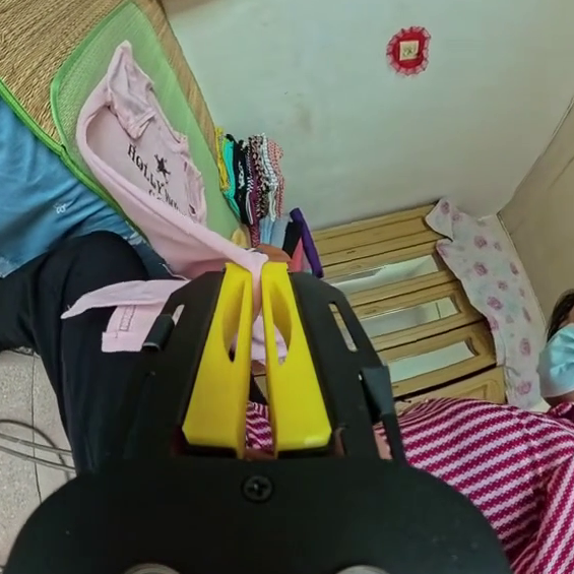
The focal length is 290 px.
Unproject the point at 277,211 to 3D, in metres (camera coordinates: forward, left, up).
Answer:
(1.316, 0.040, 0.354)

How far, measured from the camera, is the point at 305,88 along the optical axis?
1.161 metres

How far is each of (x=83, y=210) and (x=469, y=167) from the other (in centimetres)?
252.7

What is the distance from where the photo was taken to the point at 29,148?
21.8 centimetres

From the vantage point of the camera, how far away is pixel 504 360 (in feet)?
5.405

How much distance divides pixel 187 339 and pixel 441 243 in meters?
2.406

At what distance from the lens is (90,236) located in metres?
0.365

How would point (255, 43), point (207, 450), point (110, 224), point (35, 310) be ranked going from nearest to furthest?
point (207, 450) < point (35, 310) < point (110, 224) < point (255, 43)

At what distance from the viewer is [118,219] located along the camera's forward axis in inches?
15.57

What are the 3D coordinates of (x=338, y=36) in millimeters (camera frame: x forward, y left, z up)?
(927, -250, 1060)

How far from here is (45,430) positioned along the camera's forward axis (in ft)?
1.864

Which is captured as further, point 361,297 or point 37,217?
point 361,297

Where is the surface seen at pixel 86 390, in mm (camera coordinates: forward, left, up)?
(243, 207, -112)

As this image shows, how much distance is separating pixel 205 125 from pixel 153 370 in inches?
48.68

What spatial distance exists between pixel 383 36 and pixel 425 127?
711 mm

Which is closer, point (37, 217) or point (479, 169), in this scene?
point (37, 217)

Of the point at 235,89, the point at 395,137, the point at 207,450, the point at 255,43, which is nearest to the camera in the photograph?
the point at 207,450

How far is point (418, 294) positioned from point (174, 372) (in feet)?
7.259

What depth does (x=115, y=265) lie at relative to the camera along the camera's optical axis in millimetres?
338

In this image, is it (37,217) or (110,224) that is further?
(110,224)

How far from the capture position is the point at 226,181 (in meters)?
1.146

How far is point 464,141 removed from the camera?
1.648 m

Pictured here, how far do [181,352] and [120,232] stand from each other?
0.427 meters
